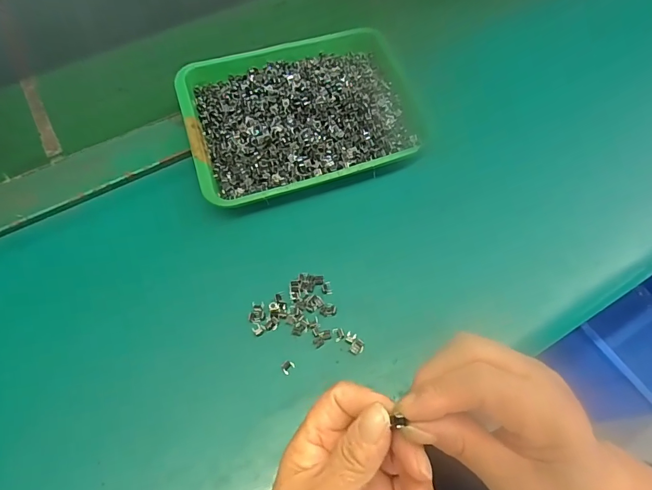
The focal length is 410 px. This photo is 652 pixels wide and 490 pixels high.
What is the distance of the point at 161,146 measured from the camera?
0.386 m

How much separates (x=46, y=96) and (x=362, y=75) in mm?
334

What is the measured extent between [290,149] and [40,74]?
0.307 meters

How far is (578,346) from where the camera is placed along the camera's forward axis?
0.841 m

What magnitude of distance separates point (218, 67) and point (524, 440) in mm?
396

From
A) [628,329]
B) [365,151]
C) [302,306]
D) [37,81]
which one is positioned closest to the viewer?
[302,306]

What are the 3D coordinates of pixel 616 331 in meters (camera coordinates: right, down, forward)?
(0.729, 0.218, 1.025)

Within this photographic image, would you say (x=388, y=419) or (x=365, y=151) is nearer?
(x=388, y=419)

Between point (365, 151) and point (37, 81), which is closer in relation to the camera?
point (365, 151)

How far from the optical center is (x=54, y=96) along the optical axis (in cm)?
43.4

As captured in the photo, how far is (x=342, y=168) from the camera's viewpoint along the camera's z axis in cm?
35.1

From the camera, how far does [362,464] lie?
0.645 feet

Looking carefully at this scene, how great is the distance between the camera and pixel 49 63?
448mm

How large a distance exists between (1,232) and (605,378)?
99.2 centimetres

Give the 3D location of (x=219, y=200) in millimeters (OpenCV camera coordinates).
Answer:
(-88, -37, 339)

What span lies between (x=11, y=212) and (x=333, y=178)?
0.279 metres

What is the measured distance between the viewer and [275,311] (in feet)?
1.000

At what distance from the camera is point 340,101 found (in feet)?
1.234

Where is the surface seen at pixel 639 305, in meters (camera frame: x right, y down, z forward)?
(0.831, 0.159, 1.082)

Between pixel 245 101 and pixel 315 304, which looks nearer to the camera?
pixel 315 304

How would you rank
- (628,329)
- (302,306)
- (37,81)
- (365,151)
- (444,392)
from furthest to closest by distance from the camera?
(628,329), (37,81), (365,151), (302,306), (444,392)

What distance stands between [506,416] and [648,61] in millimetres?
488

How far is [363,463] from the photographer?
0.645 ft
